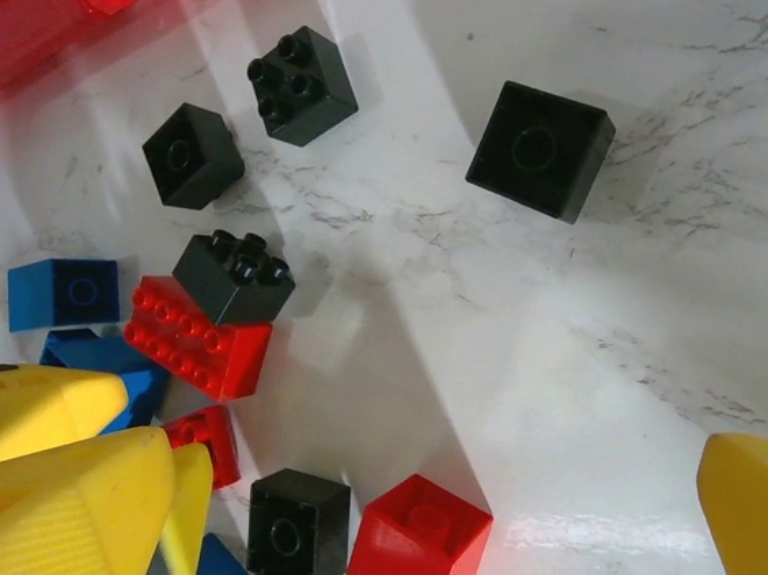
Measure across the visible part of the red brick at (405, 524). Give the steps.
Real size ≈ 4.2 cm
Edges: (360, 524), (491, 524)
Size in pixels = 491 - 360 = 131 px
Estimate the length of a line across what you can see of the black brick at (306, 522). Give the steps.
Real size ≈ 3.6 cm
Edges: (249, 520), (349, 525)
Size in pixels = √((349 - 249)² + (525 - 520)²) = 100 px
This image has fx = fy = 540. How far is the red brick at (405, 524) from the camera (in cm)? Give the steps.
Distance from the camera = focal length × real size / size in pixels = 540 × 4.2 / 131 = 17.3 cm
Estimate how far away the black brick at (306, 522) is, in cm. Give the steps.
Distance from the camera = focal length × real size / size in pixels = 540 × 3.6 / 100 = 19.4 cm
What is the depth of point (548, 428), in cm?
16.9
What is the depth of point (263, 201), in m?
0.228
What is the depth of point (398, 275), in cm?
19.6
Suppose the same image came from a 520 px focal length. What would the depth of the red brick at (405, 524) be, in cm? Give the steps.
Distance from the camera = focal length × real size / size in pixels = 520 × 4.2 / 131 = 16.7 cm
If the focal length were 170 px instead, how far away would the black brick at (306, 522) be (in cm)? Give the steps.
Distance from the camera = focal length × real size / size in pixels = 170 × 3.6 / 100 = 6.1 cm
